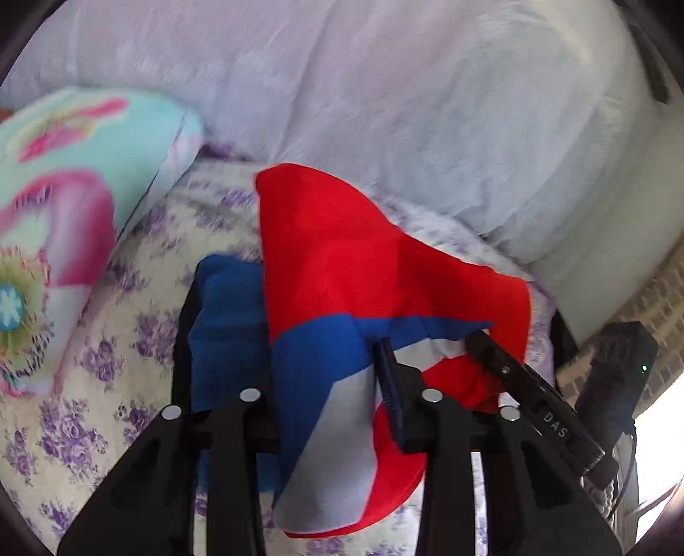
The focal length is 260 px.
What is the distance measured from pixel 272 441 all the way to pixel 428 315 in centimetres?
12.9

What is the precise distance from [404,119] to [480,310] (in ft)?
1.052

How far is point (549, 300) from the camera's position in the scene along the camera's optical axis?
1.994ft

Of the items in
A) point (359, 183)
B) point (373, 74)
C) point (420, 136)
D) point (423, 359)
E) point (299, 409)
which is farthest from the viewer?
point (359, 183)

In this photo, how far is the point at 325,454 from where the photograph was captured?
8.1cm

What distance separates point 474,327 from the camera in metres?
0.163

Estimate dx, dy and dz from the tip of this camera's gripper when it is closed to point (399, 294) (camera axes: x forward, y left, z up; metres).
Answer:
(0.033, -0.038, 0.026)

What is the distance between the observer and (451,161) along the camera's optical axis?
0.374m

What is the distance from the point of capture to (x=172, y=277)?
0.881 feet

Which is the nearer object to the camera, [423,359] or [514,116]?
[423,359]

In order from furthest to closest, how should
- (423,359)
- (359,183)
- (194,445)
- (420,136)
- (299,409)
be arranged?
1. (359,183)
2. (420,136)
3. (423,359)
4. (299,409)
5. (194,445)

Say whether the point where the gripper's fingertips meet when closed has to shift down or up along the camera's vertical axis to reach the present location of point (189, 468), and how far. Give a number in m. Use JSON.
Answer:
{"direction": "down", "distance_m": 0.021}

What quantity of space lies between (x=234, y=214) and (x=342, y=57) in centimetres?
28.3

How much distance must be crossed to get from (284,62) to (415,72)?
0.194 m

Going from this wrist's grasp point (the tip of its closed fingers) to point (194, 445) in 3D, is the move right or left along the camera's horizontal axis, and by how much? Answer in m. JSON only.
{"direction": "left", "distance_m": 0.047}

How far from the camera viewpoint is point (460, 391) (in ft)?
0.487

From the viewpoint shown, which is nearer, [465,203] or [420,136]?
[420,136]

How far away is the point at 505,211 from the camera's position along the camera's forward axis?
43.8 centimetres

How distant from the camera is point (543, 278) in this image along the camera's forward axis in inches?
24.35

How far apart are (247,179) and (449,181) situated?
0.329 m

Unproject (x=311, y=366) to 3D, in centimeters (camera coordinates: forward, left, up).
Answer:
(9.9, 1.1, -3.4)

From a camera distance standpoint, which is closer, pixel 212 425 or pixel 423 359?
pixel 212 425

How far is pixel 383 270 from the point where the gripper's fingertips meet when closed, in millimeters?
59

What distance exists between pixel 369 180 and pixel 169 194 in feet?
1.045

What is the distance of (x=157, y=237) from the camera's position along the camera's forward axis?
281 millimetres

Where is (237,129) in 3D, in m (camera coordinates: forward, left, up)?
(0.355, 0.166, 0.248)

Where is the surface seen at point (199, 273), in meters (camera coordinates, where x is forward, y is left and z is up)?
(0.198, 0.116, 0.006)
